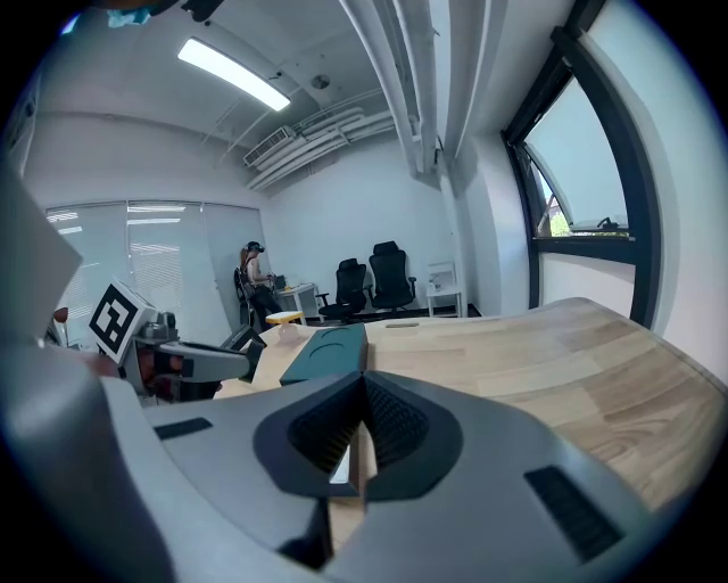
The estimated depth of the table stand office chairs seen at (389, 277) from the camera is 2.42 m.
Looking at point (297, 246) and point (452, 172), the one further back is point (297, 246).
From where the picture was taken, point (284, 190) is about 2.84 m away.
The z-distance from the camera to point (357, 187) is 2.44 m.
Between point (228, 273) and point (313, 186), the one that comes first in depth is point (228, 273).
